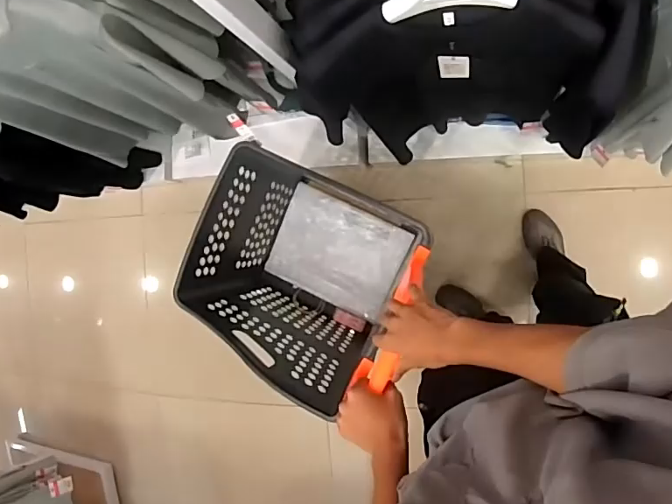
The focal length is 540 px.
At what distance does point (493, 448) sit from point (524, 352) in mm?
108

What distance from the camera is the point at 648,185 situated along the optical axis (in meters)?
1.361

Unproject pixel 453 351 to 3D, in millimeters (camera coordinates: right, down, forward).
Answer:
(123, 107, 557)

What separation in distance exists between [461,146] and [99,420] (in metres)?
1.757

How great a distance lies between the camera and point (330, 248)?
146.1 centimetres

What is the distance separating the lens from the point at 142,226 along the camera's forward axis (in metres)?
1.752

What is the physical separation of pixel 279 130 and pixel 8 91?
2.573ft

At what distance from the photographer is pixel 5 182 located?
997 millimetres

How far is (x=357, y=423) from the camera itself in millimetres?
645

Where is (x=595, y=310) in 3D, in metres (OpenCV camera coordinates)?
(0.577, 0.140, 1.107)

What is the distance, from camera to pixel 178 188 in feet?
5.726

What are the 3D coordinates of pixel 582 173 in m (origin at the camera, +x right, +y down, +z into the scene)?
(0.671, -0.210, 1.353)

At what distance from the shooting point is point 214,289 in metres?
1.263

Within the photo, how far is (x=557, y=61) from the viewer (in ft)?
2.488

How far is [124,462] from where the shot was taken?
1851 millimetres
